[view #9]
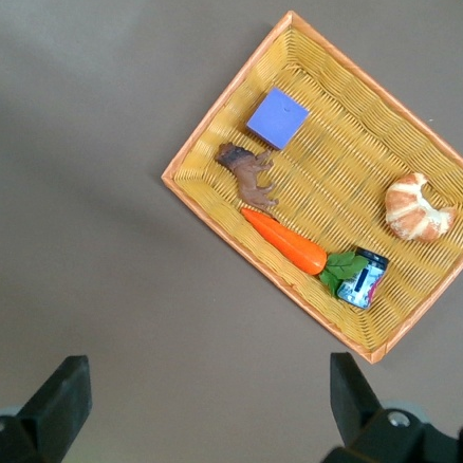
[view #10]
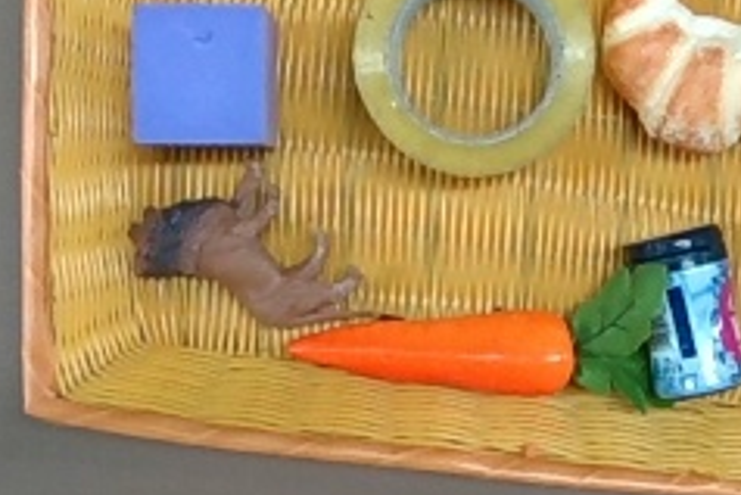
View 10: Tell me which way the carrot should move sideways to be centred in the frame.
left
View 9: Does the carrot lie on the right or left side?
right
